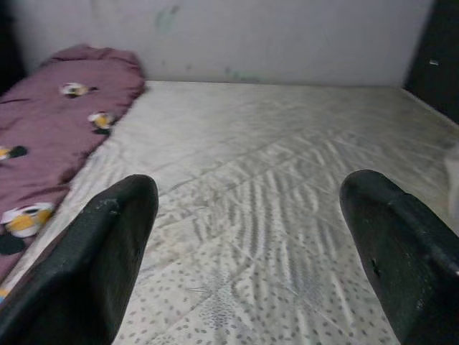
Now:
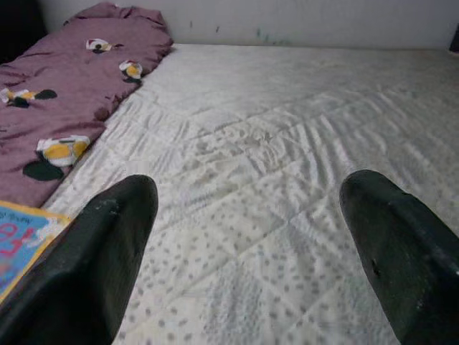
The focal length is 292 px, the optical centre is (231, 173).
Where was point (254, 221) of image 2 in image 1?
[186, 293]
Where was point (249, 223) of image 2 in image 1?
[182, 296]
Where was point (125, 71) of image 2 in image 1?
[93, 122]
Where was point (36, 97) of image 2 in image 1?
[8, 155]
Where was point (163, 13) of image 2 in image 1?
[137, 52]
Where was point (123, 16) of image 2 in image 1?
[98, 58]
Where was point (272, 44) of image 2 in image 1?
[241, 80]
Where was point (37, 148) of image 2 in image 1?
[2, 220]
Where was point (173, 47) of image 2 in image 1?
[145, 85]
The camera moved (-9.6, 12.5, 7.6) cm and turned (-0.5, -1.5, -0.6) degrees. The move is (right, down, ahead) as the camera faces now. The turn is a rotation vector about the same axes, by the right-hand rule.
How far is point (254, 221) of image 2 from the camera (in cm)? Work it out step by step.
Match in image 1: (186, 293)
Lens distortion: small
Without the rotation = (186, 293) rotated by (0.5, 1.5, 0.6) degrees = (193, 289)
Shift in y = 289 − 221 = 68 px
Pixels from centre = 289 − 173 = 116 px
Depth = (focal length × move down − pixels from centre × move ahead) ÷ shift = (292 × 12.5 − 116 × 7.6) ÷ 68 = (3650 − 881.6) ÷ 68 = 2768.4 ÷ 68 = 40.7 cm
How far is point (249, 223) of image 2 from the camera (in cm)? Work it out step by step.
Match in image 1: (182, 296)
Lens distortion: small
Without the rotation = (182, 296) rotated by (0.5, 1.5, 0.6) degrees = (189, 292)
Shift in y = 292 − 223 = 69 px
Pixels from centre = 292 − 173 = 119 px
Depth = (focal length × move down − pixels from centre × move ahead) ÷ shift = (292 × 12.5 − 119 × 7.6) ÷ 69 = (3650 − 904.4) ÷ 69 = 2745.6 ÷ 69 = 39.8 cm
